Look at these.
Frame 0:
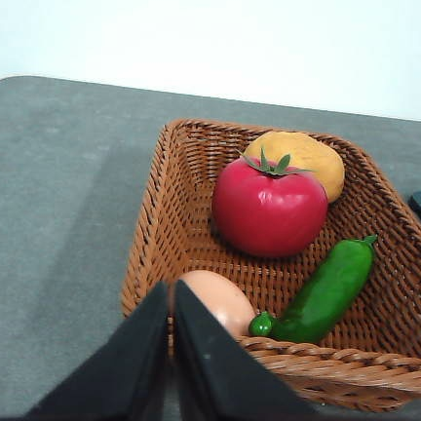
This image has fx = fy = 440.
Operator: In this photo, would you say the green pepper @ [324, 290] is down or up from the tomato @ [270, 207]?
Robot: down
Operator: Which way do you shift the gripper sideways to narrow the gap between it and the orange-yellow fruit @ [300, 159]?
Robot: right
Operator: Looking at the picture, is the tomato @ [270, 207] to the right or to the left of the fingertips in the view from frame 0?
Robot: right
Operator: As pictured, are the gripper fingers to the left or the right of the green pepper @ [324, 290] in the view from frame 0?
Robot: left
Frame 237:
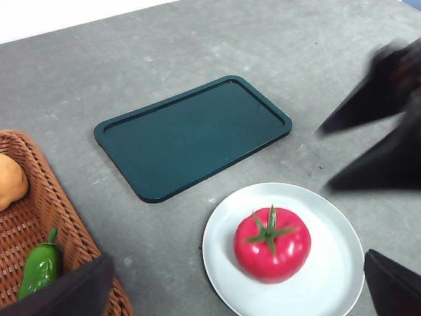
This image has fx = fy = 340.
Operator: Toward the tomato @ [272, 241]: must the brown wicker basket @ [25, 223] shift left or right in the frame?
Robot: right
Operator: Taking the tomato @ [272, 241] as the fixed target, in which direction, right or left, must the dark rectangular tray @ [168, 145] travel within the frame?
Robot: right
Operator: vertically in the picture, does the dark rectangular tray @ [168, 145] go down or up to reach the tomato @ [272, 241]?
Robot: down
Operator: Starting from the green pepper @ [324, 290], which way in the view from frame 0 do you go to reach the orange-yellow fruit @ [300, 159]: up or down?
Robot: up
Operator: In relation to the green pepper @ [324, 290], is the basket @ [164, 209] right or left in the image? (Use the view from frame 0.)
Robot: left
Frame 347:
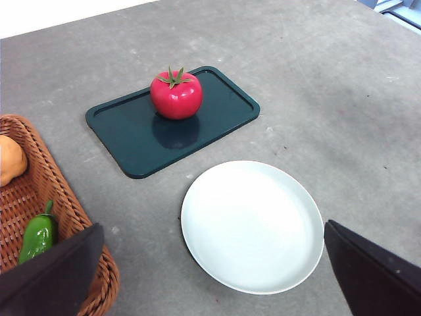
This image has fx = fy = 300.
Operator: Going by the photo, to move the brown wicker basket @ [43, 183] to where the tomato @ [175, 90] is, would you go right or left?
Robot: right
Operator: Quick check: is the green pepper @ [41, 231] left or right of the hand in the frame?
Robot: left
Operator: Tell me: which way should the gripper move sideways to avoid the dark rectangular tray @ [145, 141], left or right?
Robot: right
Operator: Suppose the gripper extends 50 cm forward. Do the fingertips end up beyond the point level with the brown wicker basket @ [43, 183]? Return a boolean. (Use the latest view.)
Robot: True
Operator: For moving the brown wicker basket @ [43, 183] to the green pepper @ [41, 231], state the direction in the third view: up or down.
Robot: down
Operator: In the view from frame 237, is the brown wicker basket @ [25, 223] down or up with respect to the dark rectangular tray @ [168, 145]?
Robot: down
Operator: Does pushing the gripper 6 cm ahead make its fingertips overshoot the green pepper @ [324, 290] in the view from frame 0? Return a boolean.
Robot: False
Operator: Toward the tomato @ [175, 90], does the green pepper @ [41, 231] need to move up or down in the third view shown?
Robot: up
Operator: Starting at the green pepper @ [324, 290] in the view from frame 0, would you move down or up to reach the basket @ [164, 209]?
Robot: up
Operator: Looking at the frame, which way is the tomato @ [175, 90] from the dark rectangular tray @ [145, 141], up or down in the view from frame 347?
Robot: up
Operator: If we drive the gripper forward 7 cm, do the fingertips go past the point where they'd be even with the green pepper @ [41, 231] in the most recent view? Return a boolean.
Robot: False
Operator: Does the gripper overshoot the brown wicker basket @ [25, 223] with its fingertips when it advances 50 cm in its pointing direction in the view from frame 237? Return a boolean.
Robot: True
